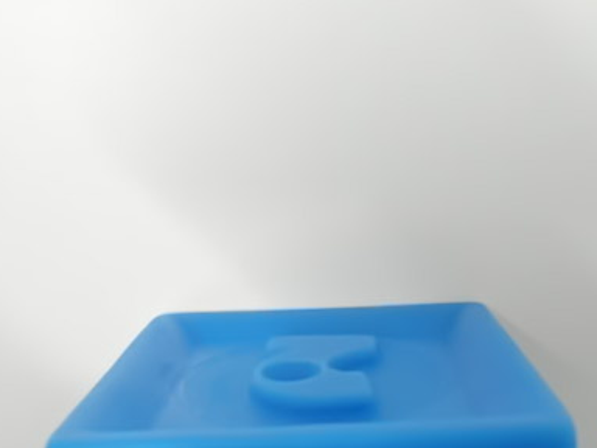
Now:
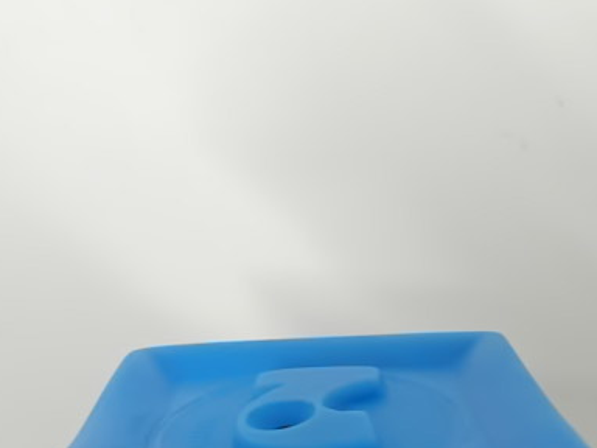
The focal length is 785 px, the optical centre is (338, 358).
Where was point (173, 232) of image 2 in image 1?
[170, 264]
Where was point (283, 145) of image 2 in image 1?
[328, 143]
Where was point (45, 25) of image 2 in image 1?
out of view
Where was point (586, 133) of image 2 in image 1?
out of view
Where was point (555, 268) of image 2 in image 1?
out of view
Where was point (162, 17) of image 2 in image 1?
out of view
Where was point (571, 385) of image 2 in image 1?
out of view
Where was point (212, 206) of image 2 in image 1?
[225, 228]
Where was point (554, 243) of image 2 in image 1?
out of view
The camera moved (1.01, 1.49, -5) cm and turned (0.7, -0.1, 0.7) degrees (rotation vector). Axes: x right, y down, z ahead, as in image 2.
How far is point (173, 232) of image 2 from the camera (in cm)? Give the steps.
In image 1: (170, 264)
Lens distortion: small
Without the rotation = (170, 264) rotated by (-0.7, 0.1, -0.7) degrees = (171, 276)
Parallax in y = 276 - 232 = 44 px
Pixels from centre = 276 - 358 = -82 px
Depth = (focal length * move down - pixels from centre * move ahead) / parallax = (785 * 1.49 - (-82) * (-5)) / 44 = (1169.65 - 410) / 44 = 759.65 / 44 = 17.3 cm
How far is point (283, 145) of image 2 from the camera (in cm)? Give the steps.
In image 1: (328, 143)
Lens distortion: small
Without the rotation = (328, 143) rotated by (-0.7, 0.1, -0.7) degrees = (327, 153)
Parallax in x = 327 - 283 = 44 px
Pixels from centre = 327 - 338 = -11 px
Depth = (focal length * move right - pixels from centre * move ahead) / parallax = (785 * 1.01 - (-11) * (-5)) / 44 = (792.85 - 55) / 44 = 737.85 / 44 = 16.8 cm
